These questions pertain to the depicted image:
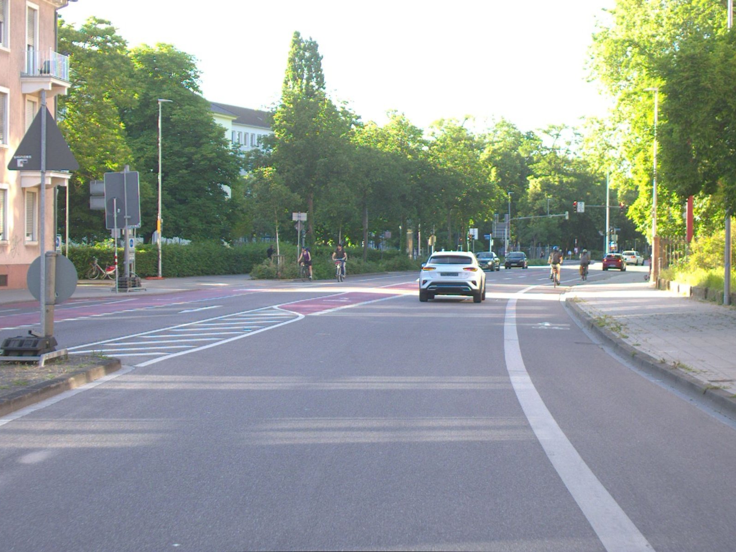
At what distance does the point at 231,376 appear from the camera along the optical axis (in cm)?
1823

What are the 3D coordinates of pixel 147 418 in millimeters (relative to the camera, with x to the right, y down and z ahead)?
(-1905, 1225, 13584)

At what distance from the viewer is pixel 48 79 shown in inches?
2251

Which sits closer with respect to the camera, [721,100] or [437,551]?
[437,551]

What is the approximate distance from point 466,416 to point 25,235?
143 feet

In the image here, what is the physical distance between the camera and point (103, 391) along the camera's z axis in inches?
620

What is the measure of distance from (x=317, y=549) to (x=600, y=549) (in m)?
1.50

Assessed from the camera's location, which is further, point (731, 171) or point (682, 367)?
point (731, 171)

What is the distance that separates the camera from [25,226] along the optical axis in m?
56.3

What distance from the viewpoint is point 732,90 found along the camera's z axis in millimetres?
27832

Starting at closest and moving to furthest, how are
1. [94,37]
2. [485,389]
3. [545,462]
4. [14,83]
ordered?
[545,462], [485,389], [14,83], [94,37]

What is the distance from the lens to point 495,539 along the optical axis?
854cm

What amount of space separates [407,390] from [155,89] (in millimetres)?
60791

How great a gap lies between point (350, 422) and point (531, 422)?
1818 mm

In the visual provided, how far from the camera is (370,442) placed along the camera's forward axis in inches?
488

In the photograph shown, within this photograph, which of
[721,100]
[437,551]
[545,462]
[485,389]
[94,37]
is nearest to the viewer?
[437,551]

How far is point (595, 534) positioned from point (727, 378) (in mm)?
10474

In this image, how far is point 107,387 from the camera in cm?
1624

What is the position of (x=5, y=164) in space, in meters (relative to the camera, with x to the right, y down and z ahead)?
(-12.52, -3.83, 54.32)

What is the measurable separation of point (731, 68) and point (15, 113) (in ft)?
110

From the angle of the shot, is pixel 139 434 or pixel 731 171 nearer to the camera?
pixel 139 434

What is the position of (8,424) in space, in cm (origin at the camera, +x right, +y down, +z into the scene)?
(-290, 119, 1271)

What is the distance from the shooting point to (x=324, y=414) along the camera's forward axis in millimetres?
14378
